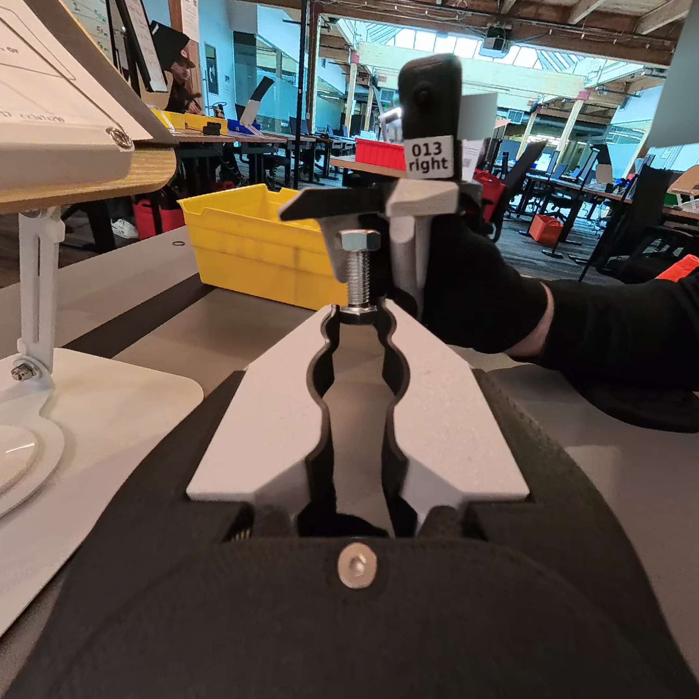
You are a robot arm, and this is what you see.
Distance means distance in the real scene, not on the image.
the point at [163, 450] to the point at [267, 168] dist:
4908 mm
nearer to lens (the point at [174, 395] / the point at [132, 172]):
the point at [132, 172]
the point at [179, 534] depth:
59 mm
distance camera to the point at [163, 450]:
73 mm
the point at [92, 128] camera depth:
158 mm
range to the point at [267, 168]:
4224 mm
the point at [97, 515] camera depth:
185 mm
